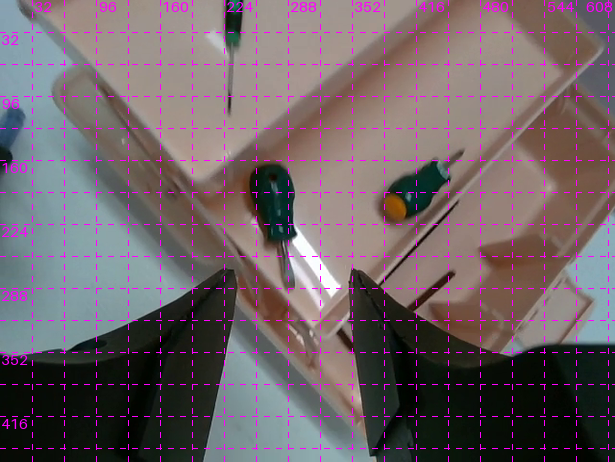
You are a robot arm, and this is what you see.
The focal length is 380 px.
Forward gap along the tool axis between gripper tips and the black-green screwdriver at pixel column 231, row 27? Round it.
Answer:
about 7 inches
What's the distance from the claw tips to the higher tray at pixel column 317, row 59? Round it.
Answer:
about 7 inches
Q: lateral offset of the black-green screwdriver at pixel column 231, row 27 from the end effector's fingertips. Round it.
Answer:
left: 2 inches
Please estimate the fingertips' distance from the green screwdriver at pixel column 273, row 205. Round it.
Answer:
about 5 inches
